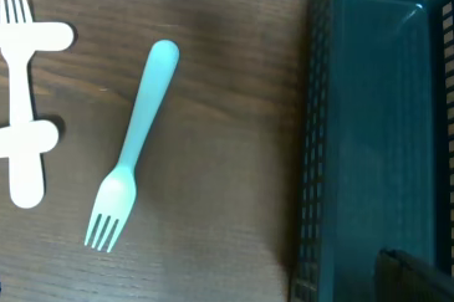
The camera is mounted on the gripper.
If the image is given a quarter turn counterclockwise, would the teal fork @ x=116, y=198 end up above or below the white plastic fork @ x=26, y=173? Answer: above
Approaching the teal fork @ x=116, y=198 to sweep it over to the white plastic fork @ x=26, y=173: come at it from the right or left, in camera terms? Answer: right
